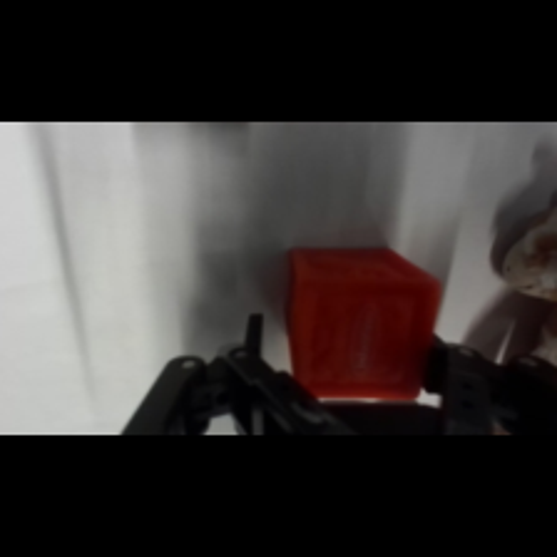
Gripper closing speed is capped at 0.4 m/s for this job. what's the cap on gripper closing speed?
0.4 m/s

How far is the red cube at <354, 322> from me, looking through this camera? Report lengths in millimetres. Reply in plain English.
It's about 116mm away.

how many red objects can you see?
There is one red object.

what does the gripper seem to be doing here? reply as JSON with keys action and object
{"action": "grasping", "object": "red cube"}

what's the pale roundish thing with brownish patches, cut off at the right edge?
unclear, maybe a shell or small dish

